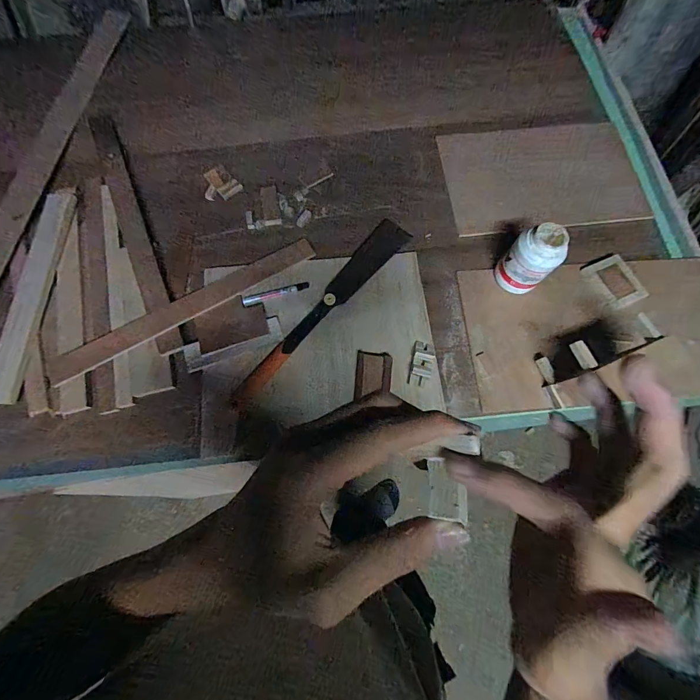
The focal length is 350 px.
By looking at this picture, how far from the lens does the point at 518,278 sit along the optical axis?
746 millimetres

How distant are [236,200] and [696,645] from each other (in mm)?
1679

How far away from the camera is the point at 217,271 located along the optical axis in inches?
30.75

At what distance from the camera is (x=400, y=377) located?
0.733m

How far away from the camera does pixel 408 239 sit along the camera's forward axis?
2.734 feet

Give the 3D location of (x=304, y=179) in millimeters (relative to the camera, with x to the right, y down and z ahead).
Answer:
(-116, -440, 893)

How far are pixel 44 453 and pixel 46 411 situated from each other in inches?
3.54

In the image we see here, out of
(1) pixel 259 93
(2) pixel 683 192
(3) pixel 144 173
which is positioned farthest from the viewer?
(2) pixel 683 192

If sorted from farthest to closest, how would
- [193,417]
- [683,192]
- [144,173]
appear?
[683,192], [144,173], [193,417]

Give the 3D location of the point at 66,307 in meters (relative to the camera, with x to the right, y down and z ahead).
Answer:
(-0.617, -0.094, 0.758)

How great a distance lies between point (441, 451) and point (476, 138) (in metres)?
1.047

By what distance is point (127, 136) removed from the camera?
34.30 inches

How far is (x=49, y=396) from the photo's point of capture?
2.319 ft

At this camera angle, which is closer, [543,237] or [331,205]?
[543,237]

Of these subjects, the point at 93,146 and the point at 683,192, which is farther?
the point at 683,192

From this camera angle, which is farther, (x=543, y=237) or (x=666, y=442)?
(x=543, y=237)

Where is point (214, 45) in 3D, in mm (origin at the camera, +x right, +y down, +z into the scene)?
(-441, -997, 1116)

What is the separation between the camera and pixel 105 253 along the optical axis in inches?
31.10

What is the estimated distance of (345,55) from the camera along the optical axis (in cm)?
127.4

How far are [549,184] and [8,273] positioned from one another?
134.3 centimetres

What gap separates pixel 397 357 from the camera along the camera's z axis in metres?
0.752

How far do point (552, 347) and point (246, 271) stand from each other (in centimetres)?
69.2

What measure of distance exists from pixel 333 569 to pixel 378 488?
0.129ft
